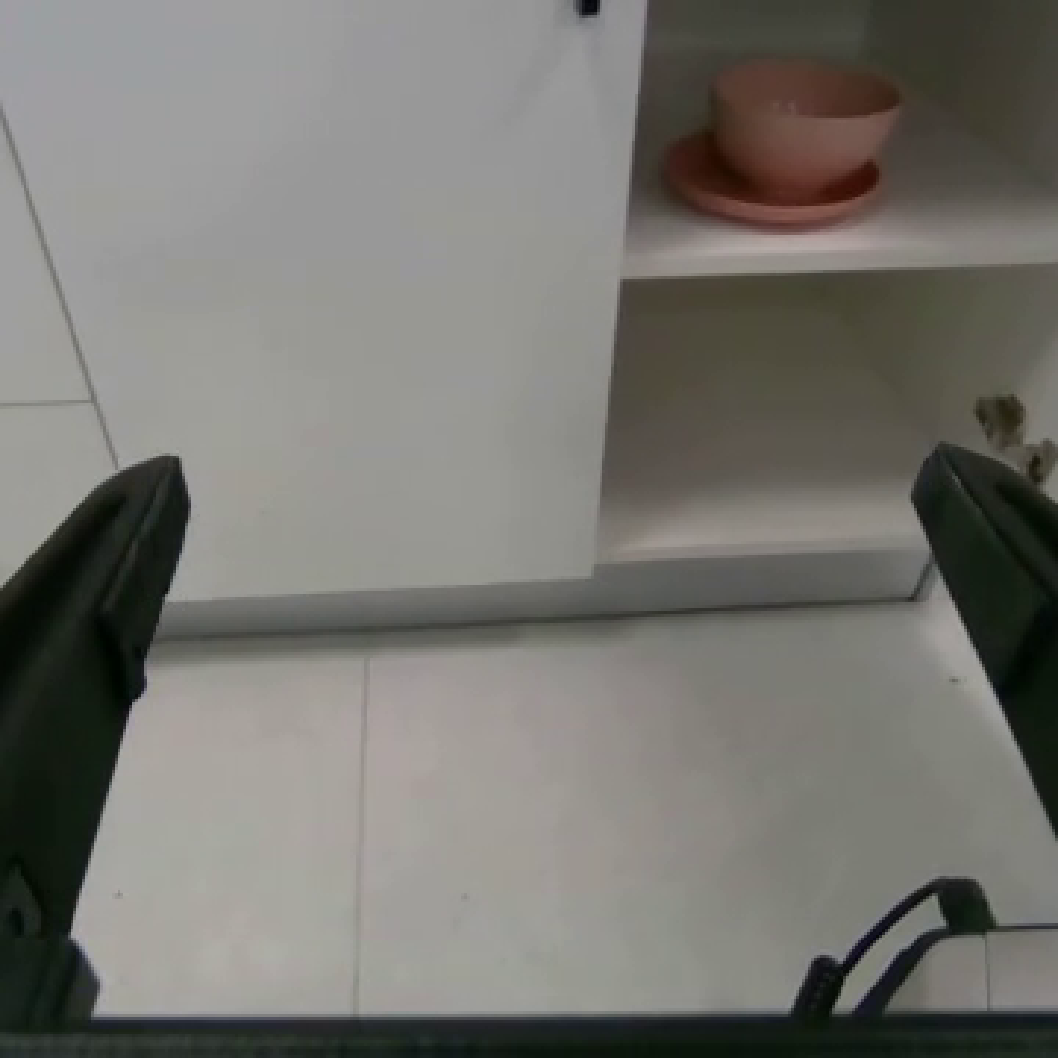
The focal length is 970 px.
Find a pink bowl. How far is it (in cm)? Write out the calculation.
Location: (809, 133)
Endpoints: (715, 129), (891, 129)
Span in pixels = 891 − 715 = 176 px
Actual span ≈ 12.9 cm
Distance from the camera = focal length × actual span / span in pixels = 970 × 12.9 / 176 = 71.1 cm
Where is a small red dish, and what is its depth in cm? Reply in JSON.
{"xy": [706, 180], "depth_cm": 75.9}
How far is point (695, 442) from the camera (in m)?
0.98
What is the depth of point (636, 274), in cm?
70.9
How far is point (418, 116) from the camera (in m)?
0.60
